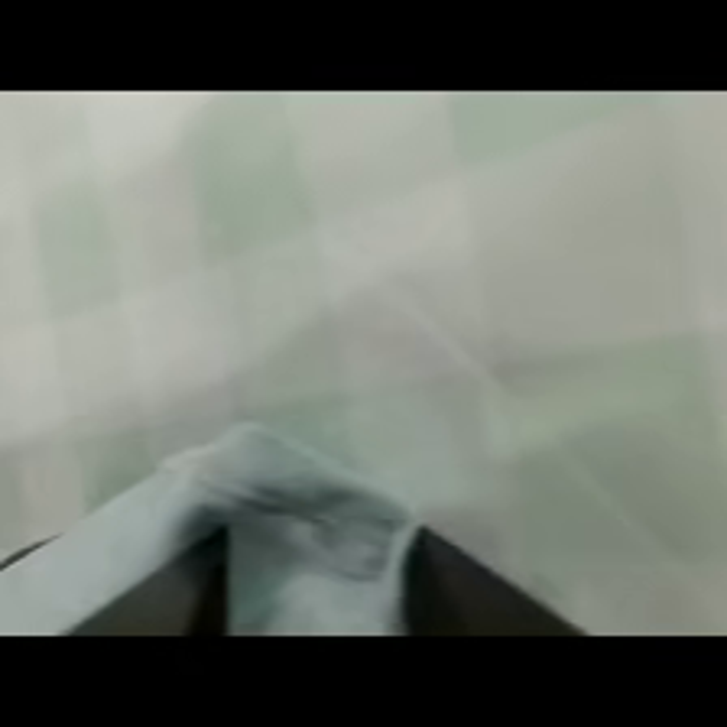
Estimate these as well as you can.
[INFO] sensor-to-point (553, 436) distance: 137 mm
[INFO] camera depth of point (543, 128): 130 mm
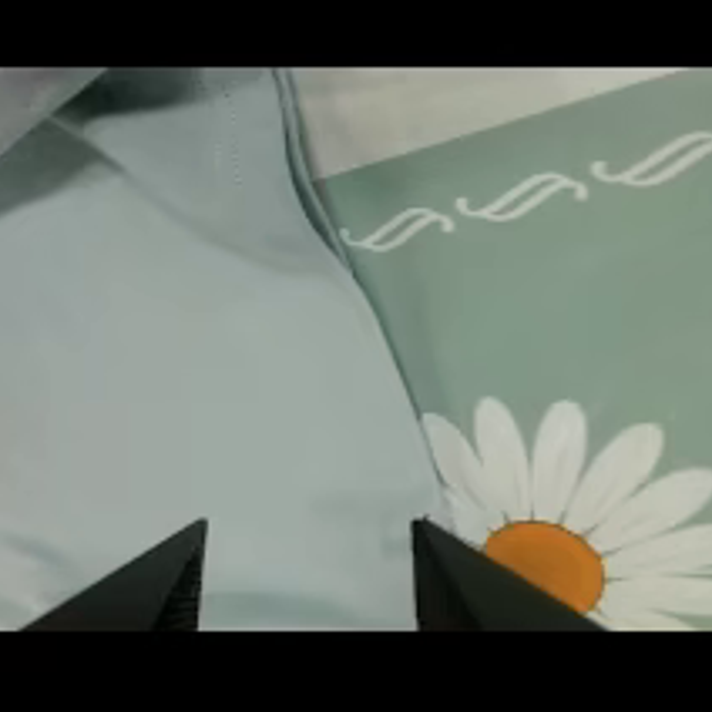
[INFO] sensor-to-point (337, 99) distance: 212 mm
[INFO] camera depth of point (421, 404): 237 mm
